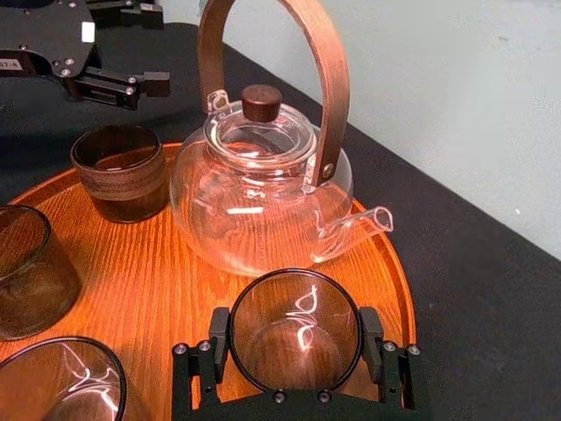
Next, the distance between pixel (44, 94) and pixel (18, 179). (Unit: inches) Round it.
Estimated: 8 inches.
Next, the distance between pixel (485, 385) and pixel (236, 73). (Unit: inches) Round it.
Estimated: 21 inches.
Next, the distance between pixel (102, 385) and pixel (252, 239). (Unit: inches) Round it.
Estimated: 5 inches.
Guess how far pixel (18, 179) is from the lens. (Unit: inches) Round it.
Pixel (18, 179) sits about 13 inches away.
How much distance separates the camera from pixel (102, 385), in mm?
About 203 millimeters.
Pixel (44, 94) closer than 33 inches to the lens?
yes
